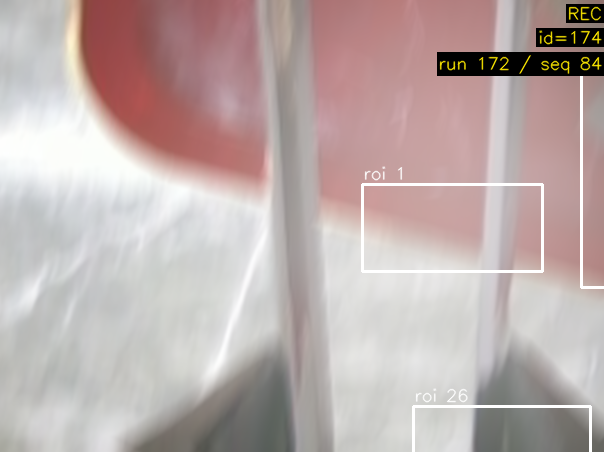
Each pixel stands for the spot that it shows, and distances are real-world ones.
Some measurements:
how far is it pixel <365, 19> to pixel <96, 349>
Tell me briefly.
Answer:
Just about 0.132 m.
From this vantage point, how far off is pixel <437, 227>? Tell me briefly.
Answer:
Somewhere near 0.223 m.
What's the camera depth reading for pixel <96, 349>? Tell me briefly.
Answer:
I'd say 0.278 m.
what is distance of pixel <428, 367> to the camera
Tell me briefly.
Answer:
Depth: 0.252 m.
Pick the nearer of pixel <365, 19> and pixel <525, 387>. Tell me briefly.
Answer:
Pixel <525, 387>, it seems.
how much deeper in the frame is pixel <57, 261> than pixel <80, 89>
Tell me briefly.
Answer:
Roughly 0.049 m farther from the camera.
